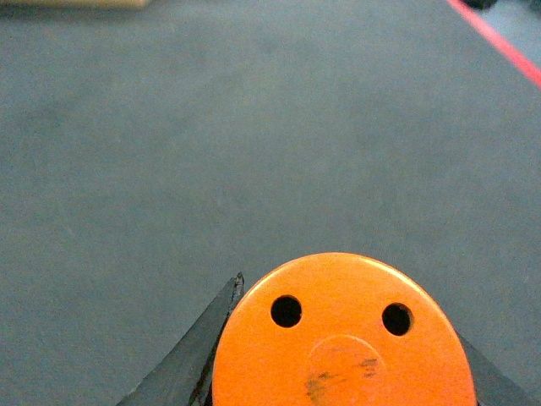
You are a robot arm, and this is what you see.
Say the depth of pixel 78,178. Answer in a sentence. I'd estimate 15.0 inches.
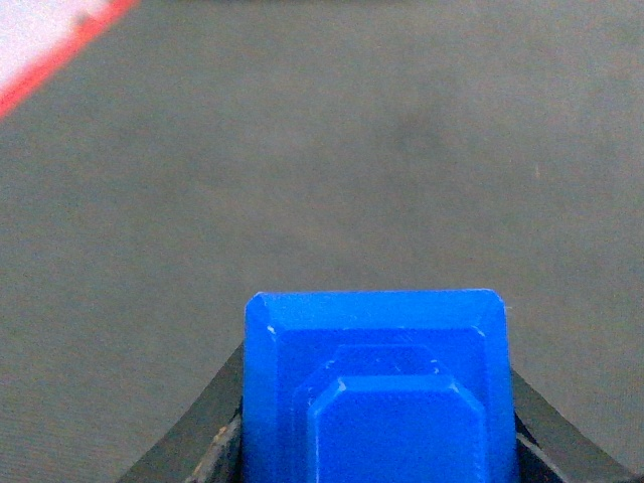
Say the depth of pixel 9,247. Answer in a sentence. I'd estimate 14.4 inches.
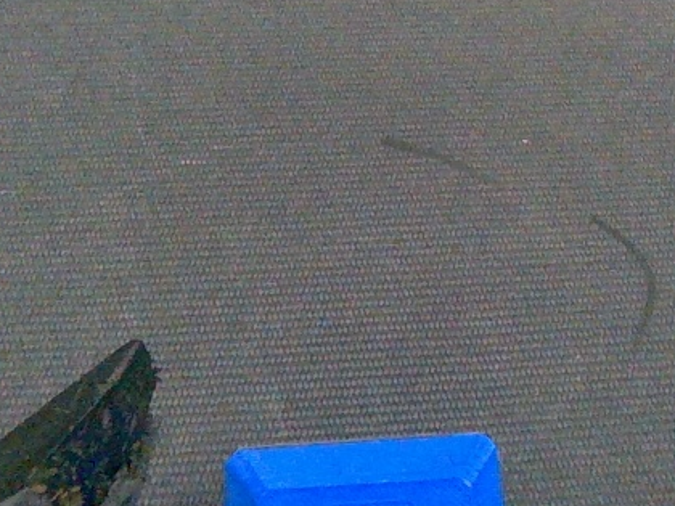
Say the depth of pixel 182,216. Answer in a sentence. I'd estimate 7.6 inches.
